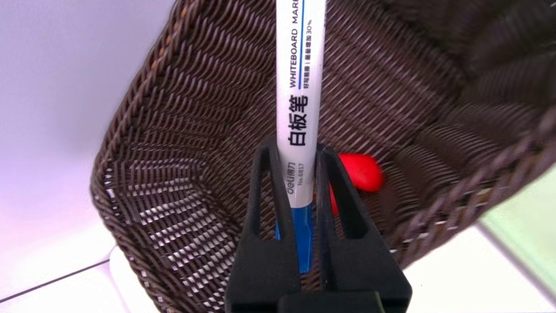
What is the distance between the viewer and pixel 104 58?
7.80 inches

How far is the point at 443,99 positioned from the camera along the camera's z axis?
203mm

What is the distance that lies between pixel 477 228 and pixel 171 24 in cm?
25.0

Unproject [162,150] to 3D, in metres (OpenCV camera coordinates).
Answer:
(-0.105, -0.006, 0.266)

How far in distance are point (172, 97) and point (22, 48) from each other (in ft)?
0.296

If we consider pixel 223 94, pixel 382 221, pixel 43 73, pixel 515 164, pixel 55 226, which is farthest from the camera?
pixel 55 226

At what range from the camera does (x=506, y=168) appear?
0.385 feet

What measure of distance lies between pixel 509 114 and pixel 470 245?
0.385 feet

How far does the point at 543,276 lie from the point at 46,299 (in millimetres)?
511

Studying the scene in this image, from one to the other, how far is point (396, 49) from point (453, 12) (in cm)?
5.1

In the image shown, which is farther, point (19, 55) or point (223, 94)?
point (223, 94)

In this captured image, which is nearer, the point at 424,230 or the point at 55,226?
the point at 424,230

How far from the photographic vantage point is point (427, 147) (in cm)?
18.3

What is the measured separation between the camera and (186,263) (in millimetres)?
248

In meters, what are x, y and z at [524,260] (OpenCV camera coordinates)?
(0.163, 0.068, 0.194)

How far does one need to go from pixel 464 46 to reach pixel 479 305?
0.583ft

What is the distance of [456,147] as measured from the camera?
153 millimetres

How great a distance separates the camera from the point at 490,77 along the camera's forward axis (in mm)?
165

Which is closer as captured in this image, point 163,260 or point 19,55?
point 19,55

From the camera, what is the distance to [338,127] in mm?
241

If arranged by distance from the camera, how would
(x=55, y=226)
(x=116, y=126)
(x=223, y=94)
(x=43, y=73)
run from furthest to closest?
(x=55, y=226) → (x=223, y=94) → (x=116, y=126) → (x=43, y=73)

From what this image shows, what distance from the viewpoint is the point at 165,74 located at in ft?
0.679

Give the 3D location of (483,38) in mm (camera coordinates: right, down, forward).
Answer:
(113, -65, 162)
